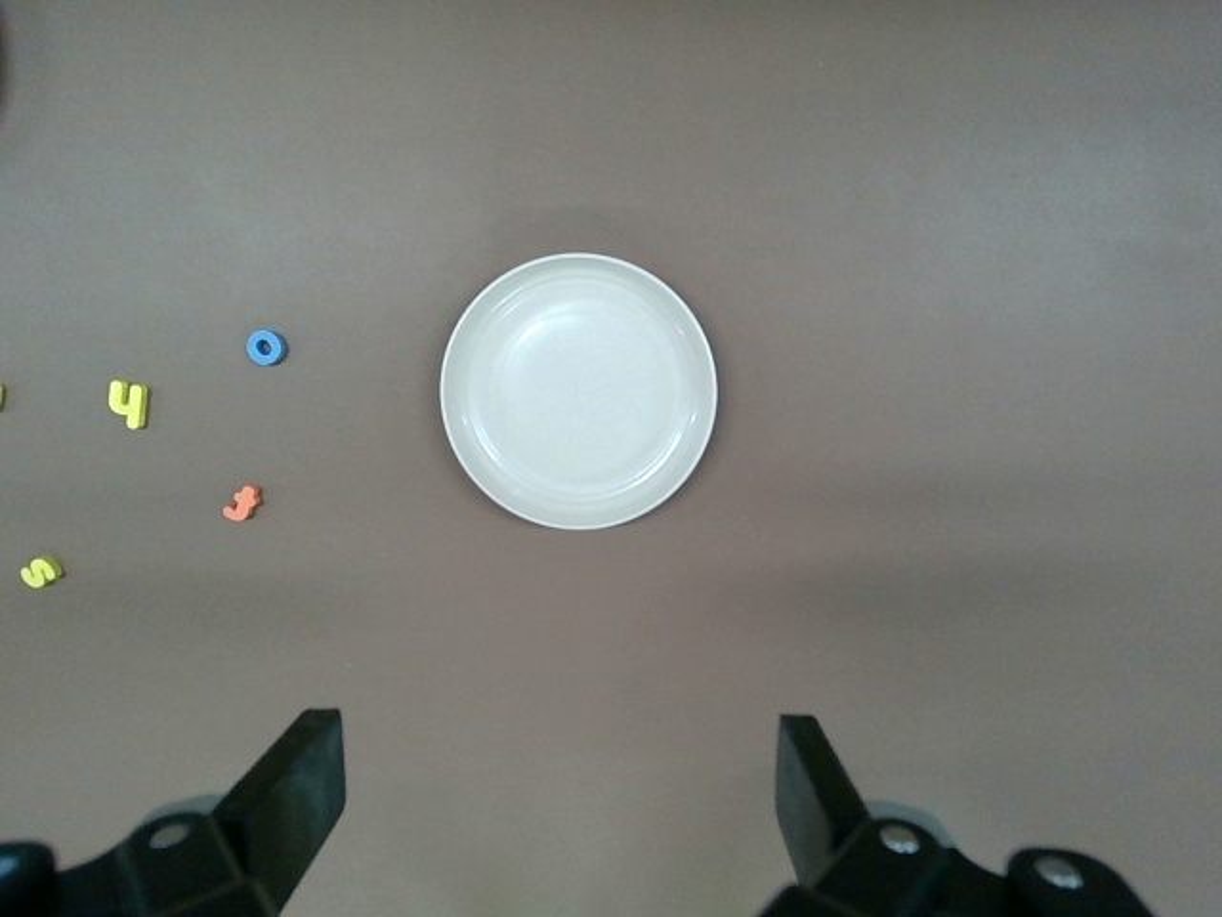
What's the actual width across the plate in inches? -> 7.8 inches
